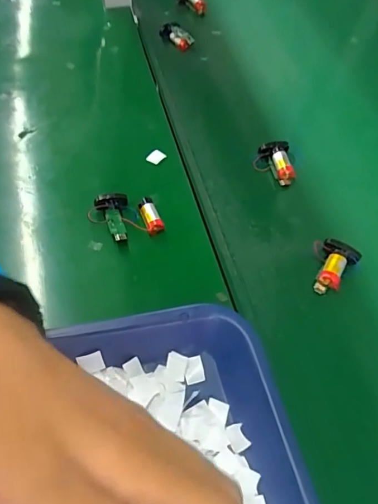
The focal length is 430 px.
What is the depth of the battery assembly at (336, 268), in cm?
39.9
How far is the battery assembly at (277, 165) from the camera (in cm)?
47.2
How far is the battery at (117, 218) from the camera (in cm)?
42.3
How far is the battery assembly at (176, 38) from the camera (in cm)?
60.8
